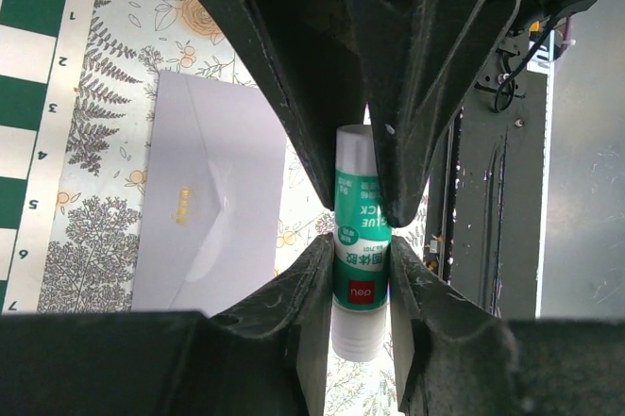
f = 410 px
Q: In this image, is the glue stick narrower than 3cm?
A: yes
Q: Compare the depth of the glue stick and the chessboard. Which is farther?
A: the chessboard
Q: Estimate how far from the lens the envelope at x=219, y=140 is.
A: 35cm
